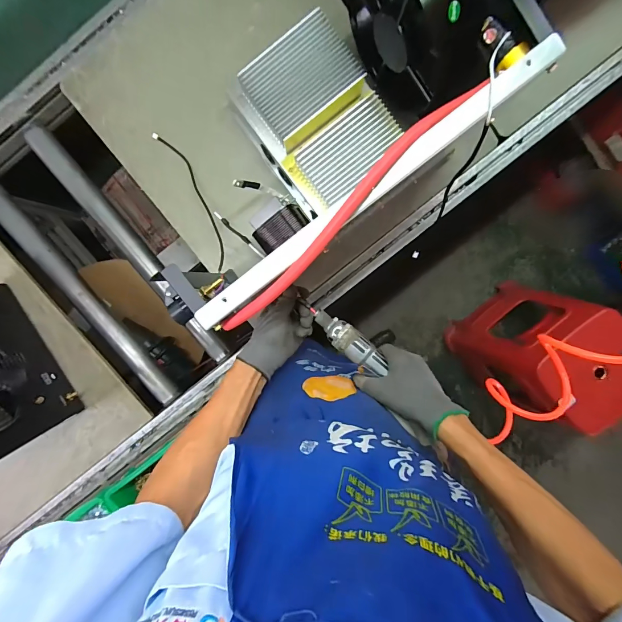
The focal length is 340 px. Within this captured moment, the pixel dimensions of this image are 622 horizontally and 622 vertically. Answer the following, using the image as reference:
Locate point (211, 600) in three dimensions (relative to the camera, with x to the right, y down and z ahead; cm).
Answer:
(-5.6, 16.3, 19.1)

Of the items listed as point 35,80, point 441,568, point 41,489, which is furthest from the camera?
point 41,489

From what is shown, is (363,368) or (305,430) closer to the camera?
(305,430)

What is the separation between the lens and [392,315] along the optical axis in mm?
1432

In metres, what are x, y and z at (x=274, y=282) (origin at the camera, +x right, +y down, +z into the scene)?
(-0.042, -0.033, 0.389)

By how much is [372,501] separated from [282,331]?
0.935 feet

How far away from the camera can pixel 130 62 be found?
0.642m

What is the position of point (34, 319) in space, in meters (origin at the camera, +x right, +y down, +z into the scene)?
(-0.550, 0.018, 0.672)

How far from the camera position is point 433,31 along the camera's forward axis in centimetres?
42.6

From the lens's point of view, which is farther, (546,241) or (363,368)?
(546,241)

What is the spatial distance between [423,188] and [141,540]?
2.196 ft

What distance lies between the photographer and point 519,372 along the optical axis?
3.452 feet

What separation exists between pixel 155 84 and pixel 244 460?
2.361 feet

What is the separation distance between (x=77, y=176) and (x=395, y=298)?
1.123 m

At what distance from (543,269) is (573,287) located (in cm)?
16.5

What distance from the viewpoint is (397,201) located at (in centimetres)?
65.9

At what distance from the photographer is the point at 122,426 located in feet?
2.302

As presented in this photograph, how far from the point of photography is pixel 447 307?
1406 mm

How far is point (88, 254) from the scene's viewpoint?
3.218ft

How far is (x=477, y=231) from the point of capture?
4.340 ft

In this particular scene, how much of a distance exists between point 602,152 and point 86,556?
1.432 meters

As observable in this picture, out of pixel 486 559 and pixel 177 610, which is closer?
pixel 177 610

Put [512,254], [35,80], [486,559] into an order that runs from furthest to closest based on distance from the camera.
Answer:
1. [512,254]
2. [35,80]
3. [486,559]
